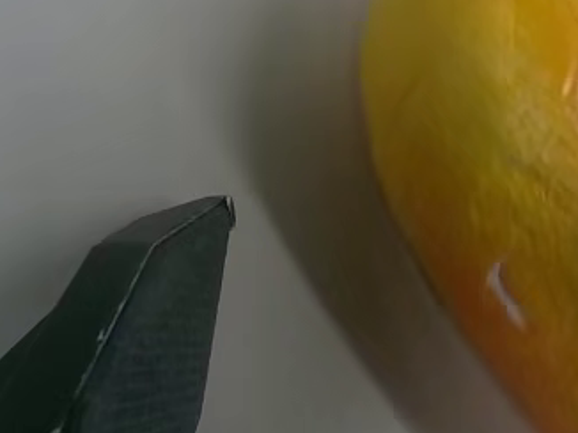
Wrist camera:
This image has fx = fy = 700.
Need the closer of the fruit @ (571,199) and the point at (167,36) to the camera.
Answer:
The fruit @ (571,199)
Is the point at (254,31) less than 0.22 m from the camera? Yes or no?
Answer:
Yes
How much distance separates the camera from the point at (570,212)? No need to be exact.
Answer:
0.08 m
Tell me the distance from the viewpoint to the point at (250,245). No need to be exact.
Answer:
0.11 m
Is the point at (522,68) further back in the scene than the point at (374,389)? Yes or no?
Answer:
No
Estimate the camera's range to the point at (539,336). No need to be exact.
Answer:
0.09 m
